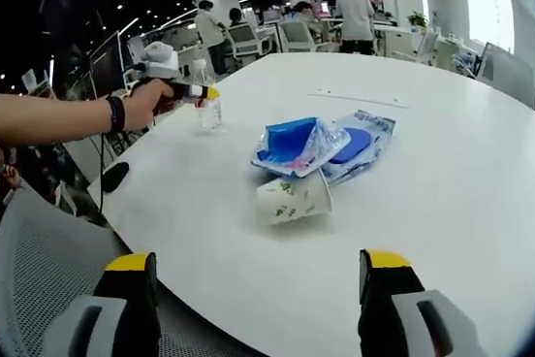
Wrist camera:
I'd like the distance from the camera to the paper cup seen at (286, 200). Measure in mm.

The camera is 230 mm from the paper cup seen at (286, 200).

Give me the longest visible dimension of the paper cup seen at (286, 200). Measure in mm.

About 85 mm.

